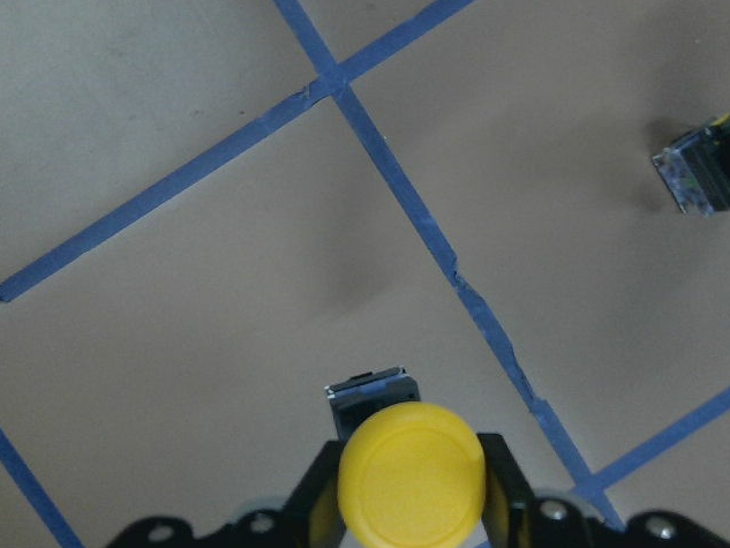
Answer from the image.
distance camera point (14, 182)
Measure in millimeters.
Approximately 261 mm.
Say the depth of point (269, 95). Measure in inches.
Looks like 10.1 in.
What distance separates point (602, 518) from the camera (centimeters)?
The camera is 27.1 cm from point (602, 518).
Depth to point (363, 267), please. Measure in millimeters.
It's about 264 mm away.
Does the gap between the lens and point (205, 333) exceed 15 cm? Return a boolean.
true
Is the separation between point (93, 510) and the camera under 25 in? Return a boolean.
true
